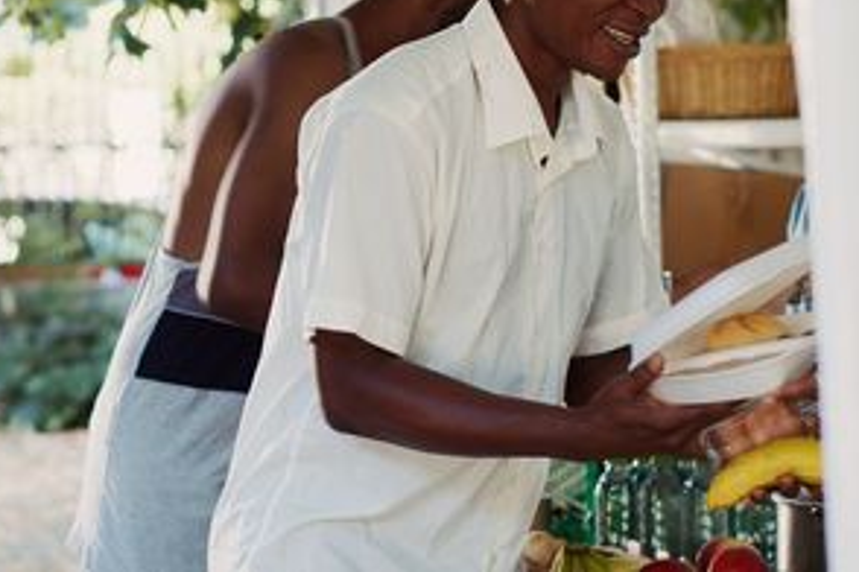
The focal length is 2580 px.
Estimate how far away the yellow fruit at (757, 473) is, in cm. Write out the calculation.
Opposite edges: (709, 485), (821, 457)
True size ~ 11.1 cm
Apparent size = sqrt((821 - 709)**2 + (485 - 457)**2) = 115 px
Depth = focal length * true size / apparent size = 2580 * 11.1 / 115 = 249.0 cm
